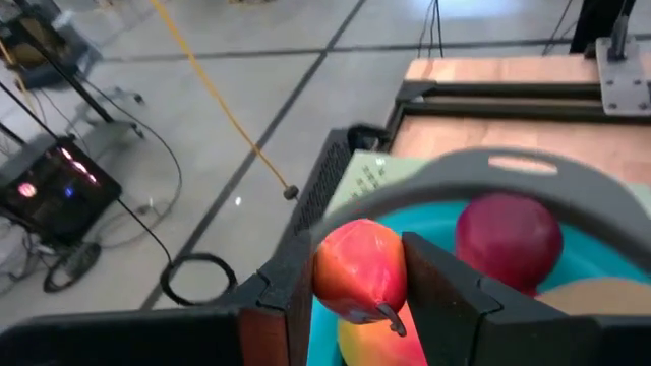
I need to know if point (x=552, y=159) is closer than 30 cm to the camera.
yes
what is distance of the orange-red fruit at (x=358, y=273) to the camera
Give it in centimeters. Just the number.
8.8
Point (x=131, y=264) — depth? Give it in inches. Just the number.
67.2
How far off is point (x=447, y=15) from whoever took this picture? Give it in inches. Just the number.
98.8
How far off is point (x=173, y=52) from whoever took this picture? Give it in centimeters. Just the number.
356.4
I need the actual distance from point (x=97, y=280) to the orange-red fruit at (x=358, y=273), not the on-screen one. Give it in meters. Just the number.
2.075
